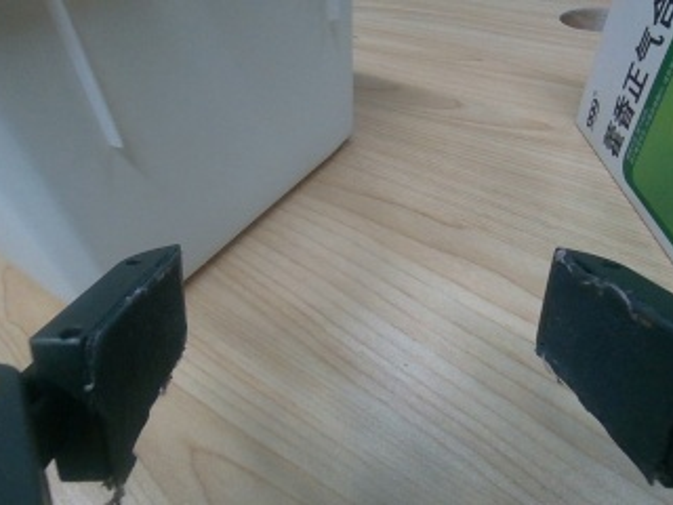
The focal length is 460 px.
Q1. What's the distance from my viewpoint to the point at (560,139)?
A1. 232 millimeters

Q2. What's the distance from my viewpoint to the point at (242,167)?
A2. 173 millimeters

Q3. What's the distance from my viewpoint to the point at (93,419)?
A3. 62 millimeters

